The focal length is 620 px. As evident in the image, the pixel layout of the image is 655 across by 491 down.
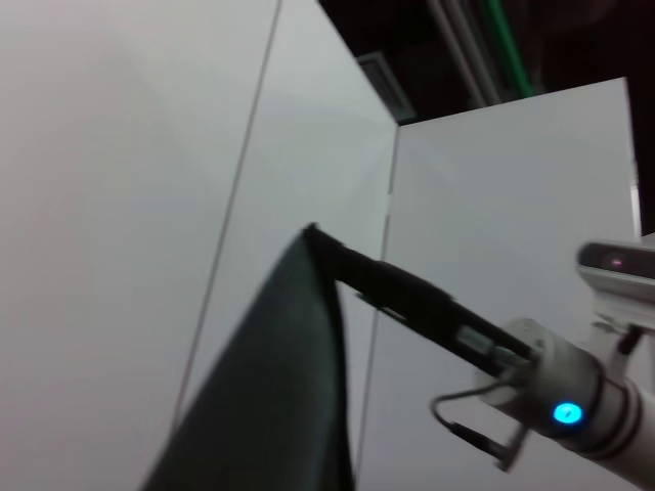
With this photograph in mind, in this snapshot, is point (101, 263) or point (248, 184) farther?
point (248, 184)

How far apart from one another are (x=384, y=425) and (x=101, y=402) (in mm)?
484

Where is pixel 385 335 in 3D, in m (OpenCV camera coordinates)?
(0.104, 0.139, 1.002)

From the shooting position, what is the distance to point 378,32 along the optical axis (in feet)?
9.149

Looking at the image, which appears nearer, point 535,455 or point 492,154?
point 535,455

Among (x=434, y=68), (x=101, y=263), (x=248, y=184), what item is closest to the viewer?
(x=101, y=263)

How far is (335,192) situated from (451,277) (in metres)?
0.233

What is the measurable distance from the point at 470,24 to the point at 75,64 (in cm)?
228.2

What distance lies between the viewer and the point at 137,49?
65.6 cm

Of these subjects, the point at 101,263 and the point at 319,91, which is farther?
the point at 319,91

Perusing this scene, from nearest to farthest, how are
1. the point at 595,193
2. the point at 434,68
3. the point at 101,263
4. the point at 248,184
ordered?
the point at 101,263 < the point at 248,184 < the point at 595,193 < the point at 434,68

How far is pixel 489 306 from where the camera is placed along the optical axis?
948 millimetres

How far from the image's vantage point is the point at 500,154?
1071mm

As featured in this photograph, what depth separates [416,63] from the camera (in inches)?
114.88

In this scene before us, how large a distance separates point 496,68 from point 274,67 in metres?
2.232

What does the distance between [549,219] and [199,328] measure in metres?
0.584

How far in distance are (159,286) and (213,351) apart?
10.0cm

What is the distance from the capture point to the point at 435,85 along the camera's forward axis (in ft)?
9.925

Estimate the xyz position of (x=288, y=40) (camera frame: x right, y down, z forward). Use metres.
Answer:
(-0.047, -0.301, 0.902)

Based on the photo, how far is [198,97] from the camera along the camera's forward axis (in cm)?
72.3

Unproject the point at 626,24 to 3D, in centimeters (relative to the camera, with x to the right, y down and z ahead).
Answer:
(136.5, -100.7, 280.7)

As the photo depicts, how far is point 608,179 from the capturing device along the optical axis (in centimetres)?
95.9

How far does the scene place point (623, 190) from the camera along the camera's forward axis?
939 mm
